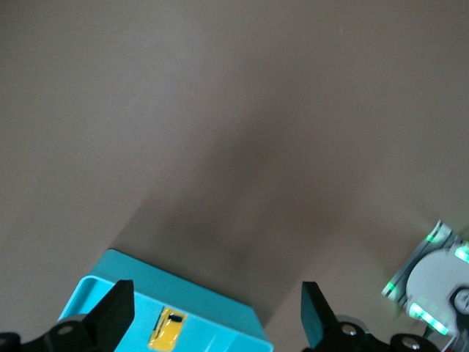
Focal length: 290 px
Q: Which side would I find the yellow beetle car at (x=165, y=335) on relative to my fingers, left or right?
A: Left
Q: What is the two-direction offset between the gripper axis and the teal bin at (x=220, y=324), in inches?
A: Left 0.6 inches, down 7.3 inches
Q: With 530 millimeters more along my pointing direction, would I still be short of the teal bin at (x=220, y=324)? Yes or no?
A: No
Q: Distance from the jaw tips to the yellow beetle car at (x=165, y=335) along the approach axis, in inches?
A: Around 12.4 inches
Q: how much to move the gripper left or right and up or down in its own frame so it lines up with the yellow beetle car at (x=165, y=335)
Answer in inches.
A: Left 4.6 inches, down 9.6 inches
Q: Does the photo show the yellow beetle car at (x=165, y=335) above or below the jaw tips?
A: Below
